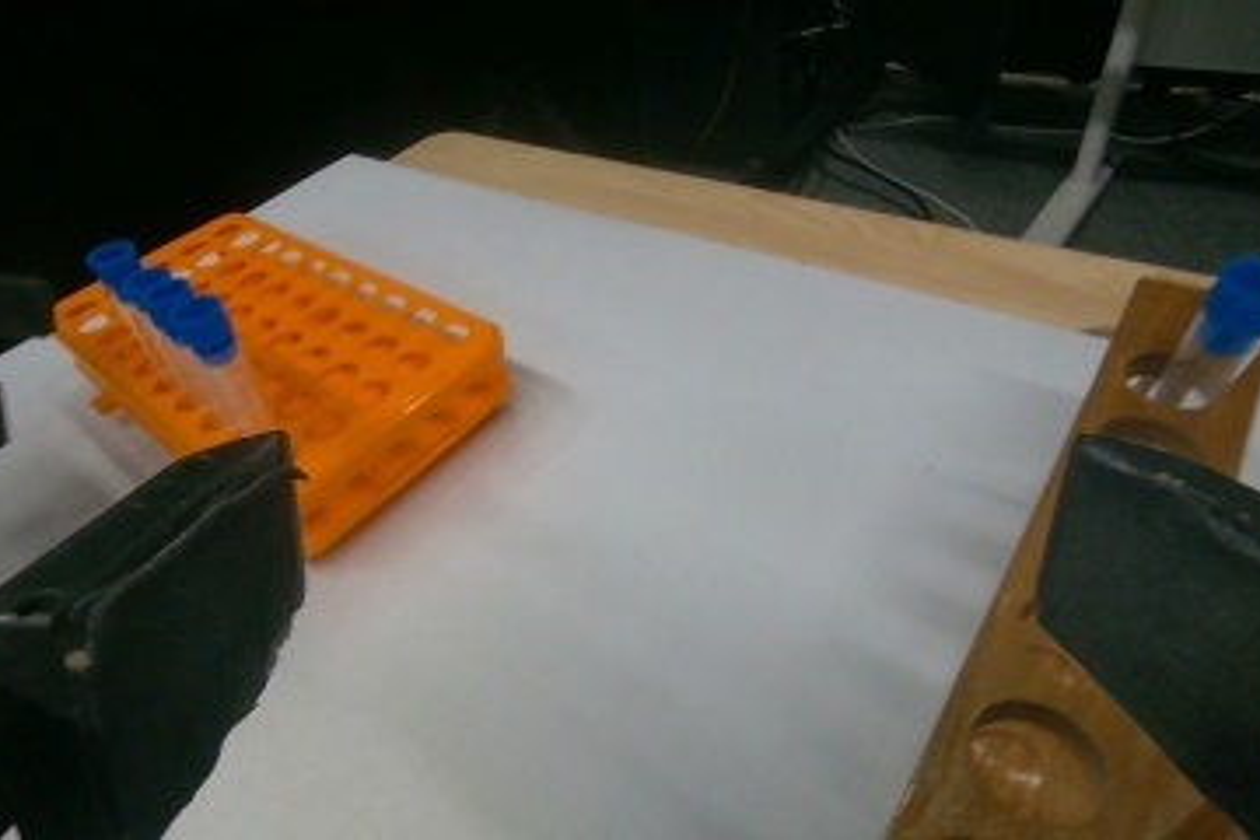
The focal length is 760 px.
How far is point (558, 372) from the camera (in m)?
0.376
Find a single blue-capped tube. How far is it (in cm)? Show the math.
Pixel: (1223, 344)
Endpoints: (1202, 314), (1253, 356)
Apparent span = √((1253 − 1202)² + (356 − 314)²) = 66 px
Physical span ≈ 1.5 cm
Distance = focal length × physical span / apparent span = 760 × 1.5 / 66 = 17.3 cm
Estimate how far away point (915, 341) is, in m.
0.351
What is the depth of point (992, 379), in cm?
32.5
